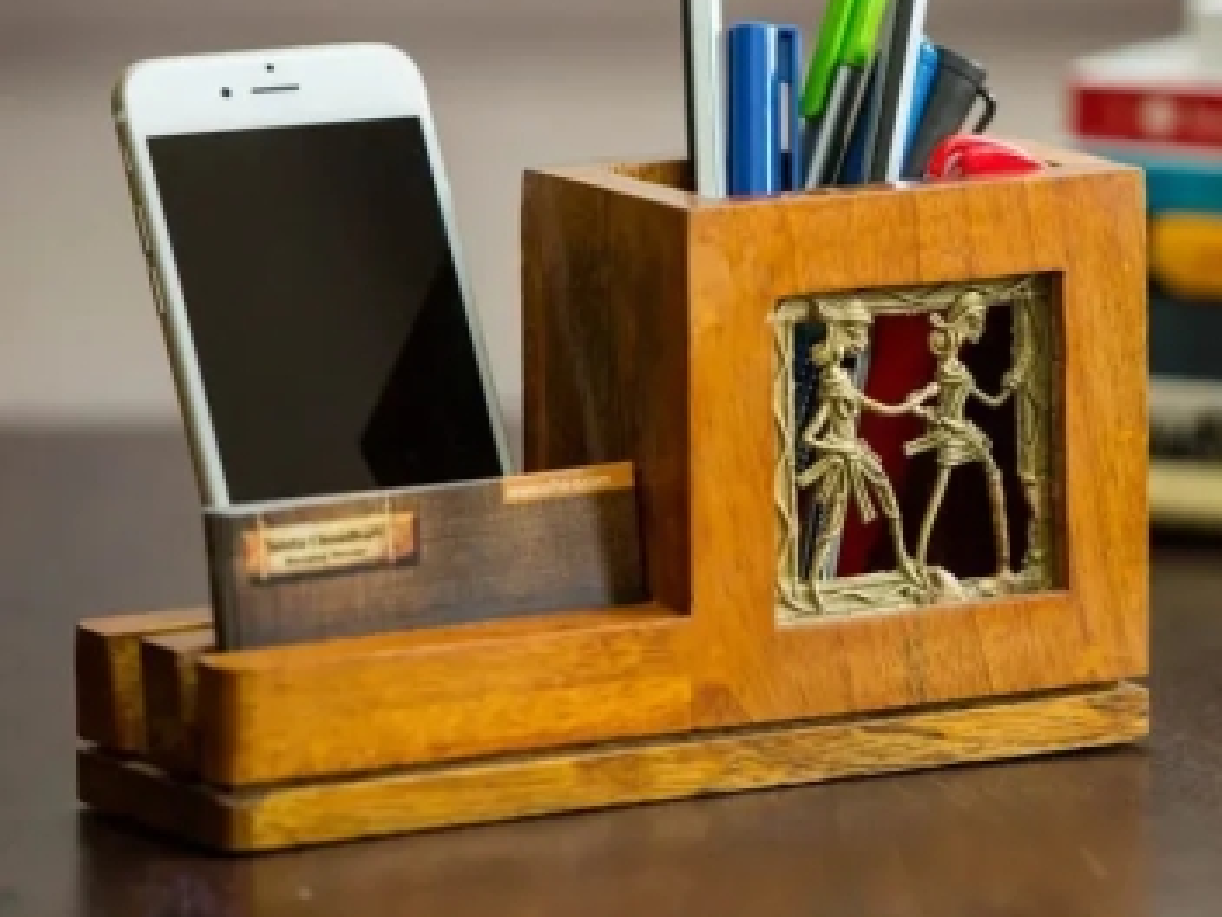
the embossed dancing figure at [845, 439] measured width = 2 centimetres
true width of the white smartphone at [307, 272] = 6 centimetres
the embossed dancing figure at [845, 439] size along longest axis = 6 centimetres
